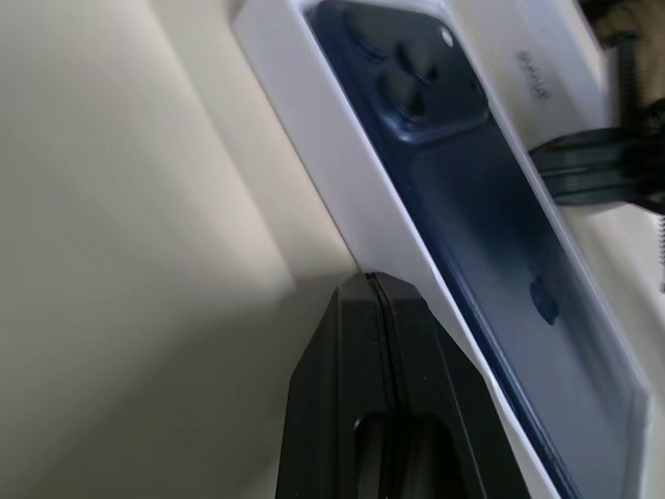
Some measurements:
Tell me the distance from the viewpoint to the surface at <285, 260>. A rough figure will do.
~9 centimetres

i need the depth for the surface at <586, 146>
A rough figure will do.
~17 centimetres

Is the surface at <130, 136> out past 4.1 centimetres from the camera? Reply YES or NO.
YES

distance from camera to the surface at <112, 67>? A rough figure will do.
~8 centimetres

